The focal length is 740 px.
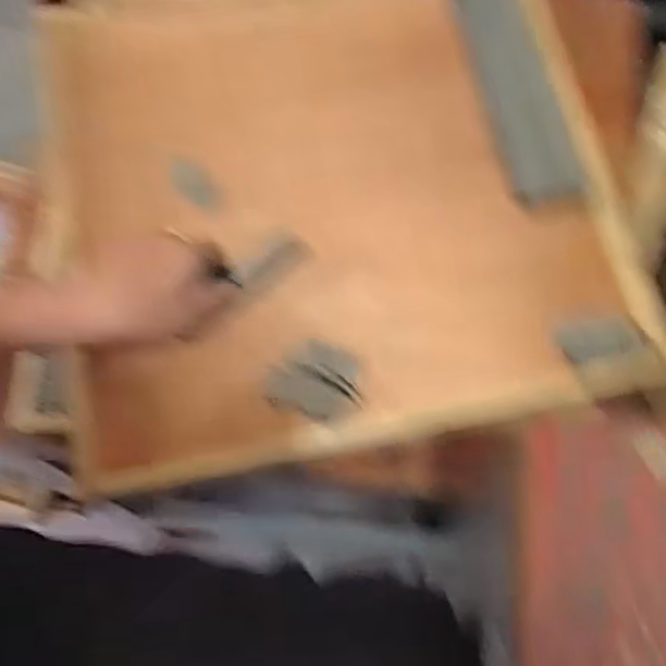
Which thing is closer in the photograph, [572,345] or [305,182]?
[572,345]

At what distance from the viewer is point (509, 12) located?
0.621 meters

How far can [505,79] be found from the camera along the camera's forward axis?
0.605 m

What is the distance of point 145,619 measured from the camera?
0.408 metres

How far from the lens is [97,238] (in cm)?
52.6

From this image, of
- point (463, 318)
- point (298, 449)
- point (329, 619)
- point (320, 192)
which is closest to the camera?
point (329, 619)

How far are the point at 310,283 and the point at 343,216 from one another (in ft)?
0.218

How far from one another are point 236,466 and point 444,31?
15.91 inches

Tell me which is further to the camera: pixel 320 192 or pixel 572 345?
pixel 320 192

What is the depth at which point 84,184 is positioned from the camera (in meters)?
0.585

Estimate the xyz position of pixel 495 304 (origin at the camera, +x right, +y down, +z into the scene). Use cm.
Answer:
(12.1, -2.1, 53.8)

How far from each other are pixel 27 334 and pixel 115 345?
10.4 centimetres

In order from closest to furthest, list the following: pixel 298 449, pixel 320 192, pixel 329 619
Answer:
pixel 329 619, pixel 298 449, pixel 320 192

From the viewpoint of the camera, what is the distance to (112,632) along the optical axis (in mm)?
409

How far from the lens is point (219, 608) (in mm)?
406

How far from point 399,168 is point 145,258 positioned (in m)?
0.220

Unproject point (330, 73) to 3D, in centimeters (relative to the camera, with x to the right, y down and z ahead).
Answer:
(-0.1, -21.5, 62.4)

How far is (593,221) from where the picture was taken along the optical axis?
1.776 feet

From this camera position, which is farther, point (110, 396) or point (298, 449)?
point (110, 396)

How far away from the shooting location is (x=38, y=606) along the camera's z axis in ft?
1.360

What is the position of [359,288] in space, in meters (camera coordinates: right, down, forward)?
(0.021, -0.033, 0.549)

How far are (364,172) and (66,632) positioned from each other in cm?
38.7

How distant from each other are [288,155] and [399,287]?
0.503ft
